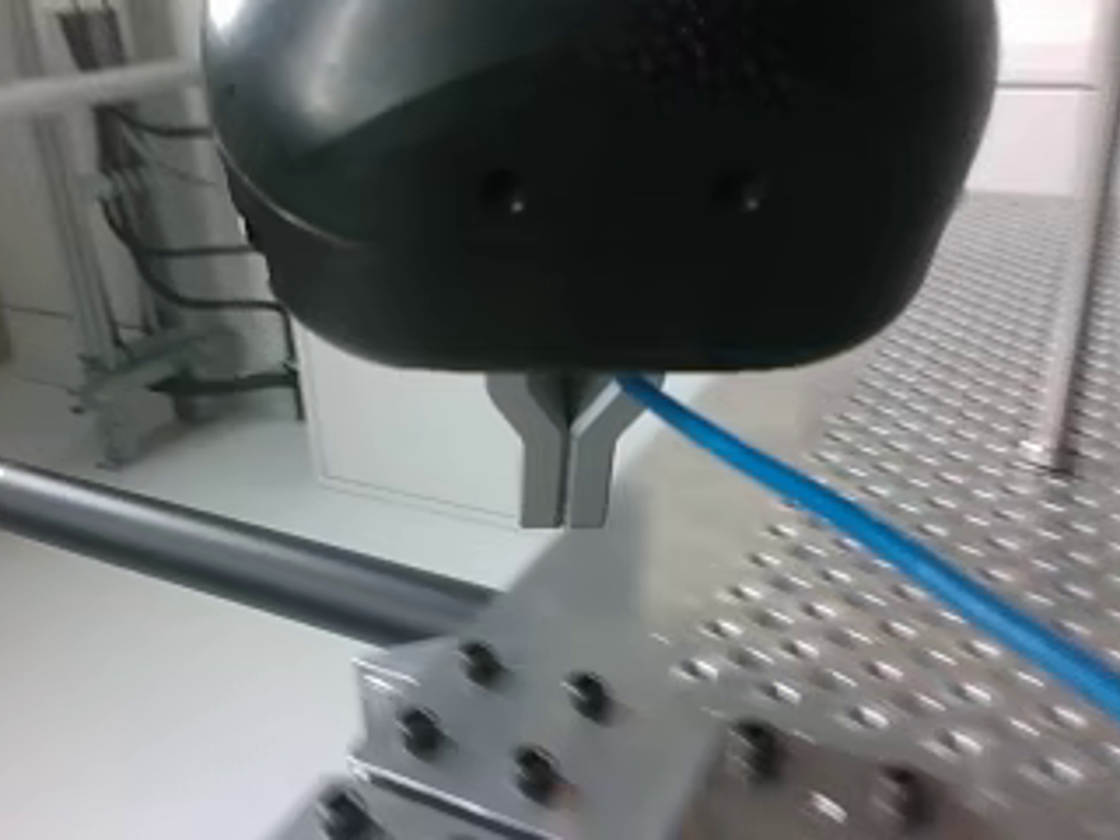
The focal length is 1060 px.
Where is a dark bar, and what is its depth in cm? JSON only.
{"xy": [330, 586], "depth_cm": 37.1}
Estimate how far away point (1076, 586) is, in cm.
29.9
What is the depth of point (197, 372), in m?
2.133
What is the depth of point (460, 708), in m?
0.258
